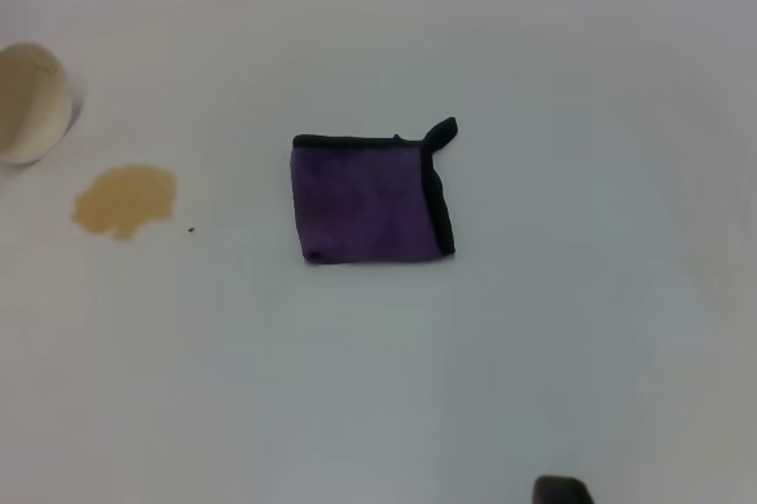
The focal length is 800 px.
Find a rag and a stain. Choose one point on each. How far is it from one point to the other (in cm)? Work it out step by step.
Rag: pixel (370, 203), depth ≈ 59.6 cm
Stain: pixel (123, 203), depth ≈ 60.5 cm
Offset in the image plane ≈ 18.6 cm
Depth offset = 60.5 - 59.6 = 0.9 cm
Straight-line distance = sqrt(offset in the image plane^2 + depth offset^2) = sqrt(18.6^2 + 0.9^2) = 18.6 cm
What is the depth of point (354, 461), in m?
0.50
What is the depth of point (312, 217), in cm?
58.4
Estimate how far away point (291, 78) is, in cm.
68.0
